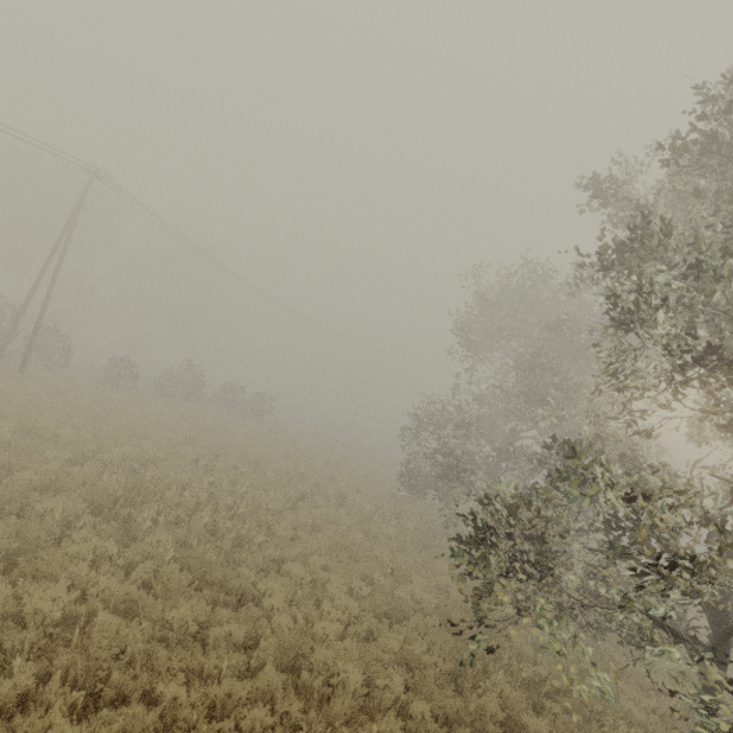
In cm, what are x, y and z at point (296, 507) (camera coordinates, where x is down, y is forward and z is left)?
(548, 1724, 270)

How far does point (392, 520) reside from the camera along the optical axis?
19.1 m

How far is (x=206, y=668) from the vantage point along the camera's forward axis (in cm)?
688

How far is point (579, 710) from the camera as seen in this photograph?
30.8 ft

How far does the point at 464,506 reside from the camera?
1203 inches

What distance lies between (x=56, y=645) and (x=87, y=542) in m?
3.05

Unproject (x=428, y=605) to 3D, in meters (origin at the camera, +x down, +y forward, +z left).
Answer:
(6.15, 11.38, -1.60)

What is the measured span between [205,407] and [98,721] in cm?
3081

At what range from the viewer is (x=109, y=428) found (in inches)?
725

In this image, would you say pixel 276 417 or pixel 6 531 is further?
pixel 276 417

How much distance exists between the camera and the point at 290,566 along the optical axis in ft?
36.8

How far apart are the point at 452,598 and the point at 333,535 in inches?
163

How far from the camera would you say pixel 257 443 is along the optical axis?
27.7m

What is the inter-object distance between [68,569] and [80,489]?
15.4 ft

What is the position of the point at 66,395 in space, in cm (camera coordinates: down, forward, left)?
(144, 2226, 1474)

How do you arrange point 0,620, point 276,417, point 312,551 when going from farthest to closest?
point 276,417 > point 312,551 > point 0,620

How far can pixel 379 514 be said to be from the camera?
18869mm

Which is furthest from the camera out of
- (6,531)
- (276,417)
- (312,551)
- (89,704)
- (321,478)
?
(276,417)

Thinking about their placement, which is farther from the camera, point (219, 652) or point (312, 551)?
point (312, 551)

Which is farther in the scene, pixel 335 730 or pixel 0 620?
pixel 0 620
